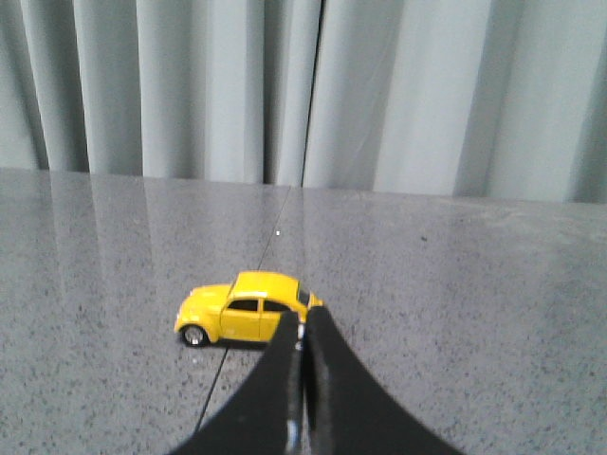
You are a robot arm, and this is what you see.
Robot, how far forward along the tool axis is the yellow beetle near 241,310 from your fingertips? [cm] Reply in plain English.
The approach depth from the fingertips to the yellow beetle near 241,310 is about 16.6 centimetres.
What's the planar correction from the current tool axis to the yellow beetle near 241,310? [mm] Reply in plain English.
To line the gripper up with the yellow beetle near 241,310 in its own frame, it should move 43 millimetres to the left and 94 millimetres down.
